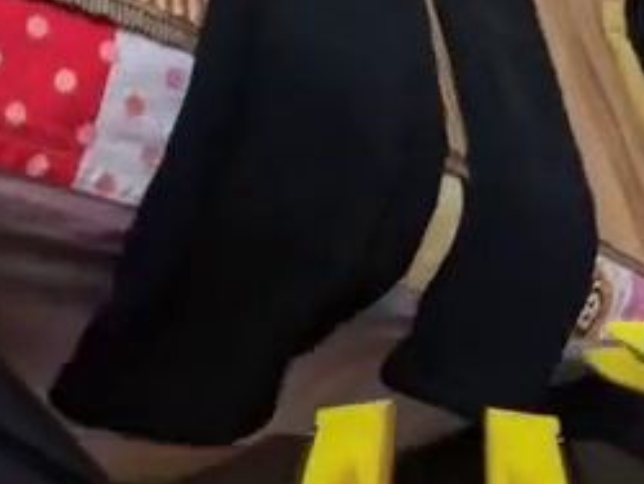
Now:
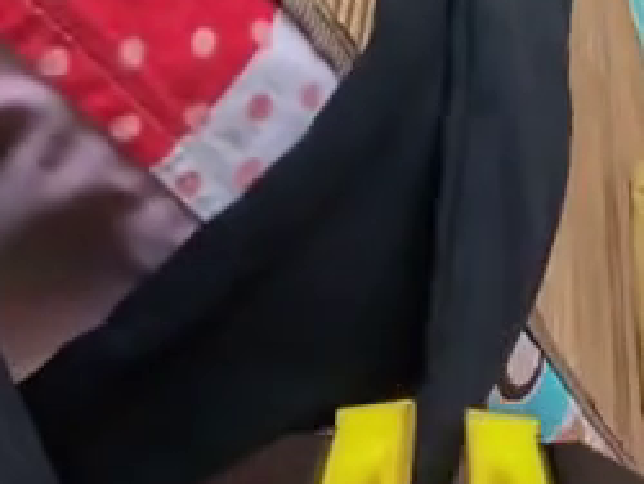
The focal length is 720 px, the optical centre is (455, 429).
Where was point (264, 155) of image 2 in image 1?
[157, 138]
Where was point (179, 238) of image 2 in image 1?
[124, 225]
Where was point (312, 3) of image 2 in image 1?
[143, 11]
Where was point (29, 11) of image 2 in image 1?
out of view
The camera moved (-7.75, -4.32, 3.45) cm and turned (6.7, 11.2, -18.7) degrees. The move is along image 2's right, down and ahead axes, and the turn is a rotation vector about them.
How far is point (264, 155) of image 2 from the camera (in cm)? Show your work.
Match in image 1: (157, 138)
Lens distortion: too large to triangulate
Depth by eye ≈ 25.5 cm
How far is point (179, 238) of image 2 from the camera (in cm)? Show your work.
Match in image 1: (124, 225)
Lens distortion: too large to triangulate
Depth by eye ≈ 26.2 cm
